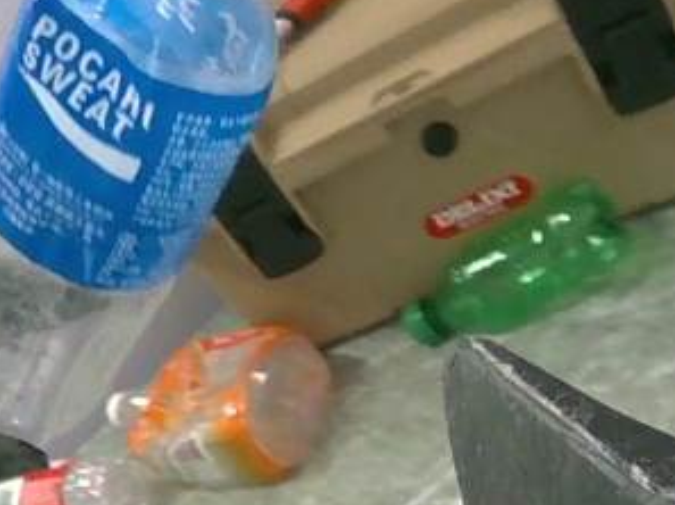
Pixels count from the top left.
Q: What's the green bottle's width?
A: 6.6 centimetres
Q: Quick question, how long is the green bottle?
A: 15.9 centimetres
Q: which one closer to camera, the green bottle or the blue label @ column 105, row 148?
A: the blue label
